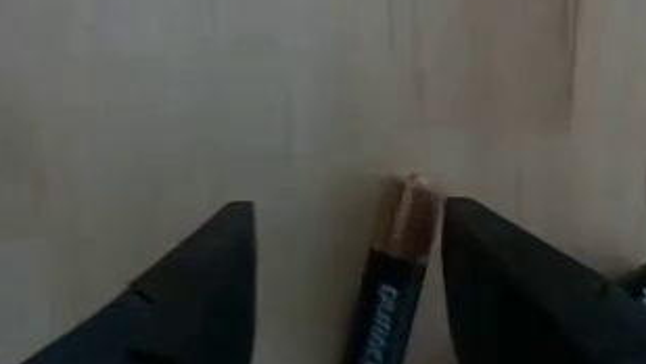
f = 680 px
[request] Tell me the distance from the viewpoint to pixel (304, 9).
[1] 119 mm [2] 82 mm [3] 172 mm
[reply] [1]
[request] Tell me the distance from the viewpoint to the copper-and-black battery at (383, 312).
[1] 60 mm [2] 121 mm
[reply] [2]
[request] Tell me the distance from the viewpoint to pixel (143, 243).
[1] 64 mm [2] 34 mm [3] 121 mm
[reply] [3]
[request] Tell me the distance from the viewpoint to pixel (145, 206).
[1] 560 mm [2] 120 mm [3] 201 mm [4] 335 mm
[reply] [2]
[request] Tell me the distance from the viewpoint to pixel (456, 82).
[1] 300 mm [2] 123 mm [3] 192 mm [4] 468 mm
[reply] [2]
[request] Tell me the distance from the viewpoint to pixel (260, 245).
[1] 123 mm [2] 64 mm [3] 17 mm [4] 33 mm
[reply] [1]
